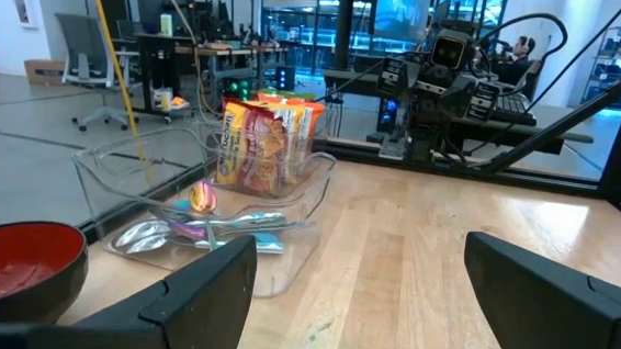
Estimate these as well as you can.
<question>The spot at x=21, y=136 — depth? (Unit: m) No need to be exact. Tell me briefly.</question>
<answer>I'd say 3.4 m.</answer>
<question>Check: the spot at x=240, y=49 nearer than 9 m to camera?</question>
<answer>yes</answer>
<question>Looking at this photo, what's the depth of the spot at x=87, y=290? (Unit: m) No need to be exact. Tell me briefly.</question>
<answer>About 0.3 m from the camera.</answer>
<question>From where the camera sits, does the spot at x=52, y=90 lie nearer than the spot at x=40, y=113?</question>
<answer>no</answer>
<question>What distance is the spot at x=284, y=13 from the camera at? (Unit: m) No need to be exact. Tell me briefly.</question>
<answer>Its depth is about 4.9 m.</answer>
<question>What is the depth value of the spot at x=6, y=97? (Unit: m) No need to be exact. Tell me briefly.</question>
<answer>The spot at x=6, y=97 sits about 4.7 m away.</answer>
